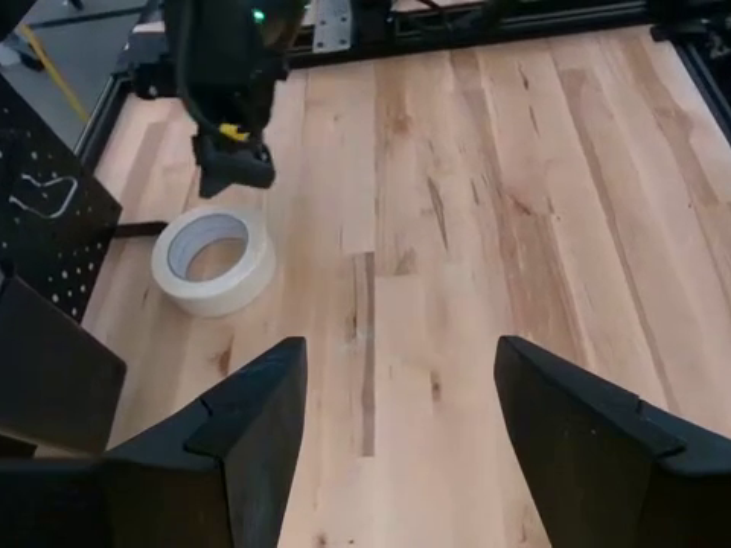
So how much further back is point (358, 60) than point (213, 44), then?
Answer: about 370 mm
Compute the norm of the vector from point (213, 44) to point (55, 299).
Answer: about 280 mm
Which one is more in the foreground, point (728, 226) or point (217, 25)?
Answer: point (217, 25)
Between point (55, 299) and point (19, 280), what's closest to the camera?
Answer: point (19, 280)
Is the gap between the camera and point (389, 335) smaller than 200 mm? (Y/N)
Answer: N
